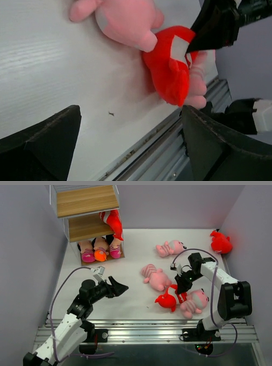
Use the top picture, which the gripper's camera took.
Taken left-right from the claw, the held shark at 172,69 is located 6.3 cm to the right.
The remaining forward travel before the fingers are even with the held shark at 172,69 is 16.4 cm.
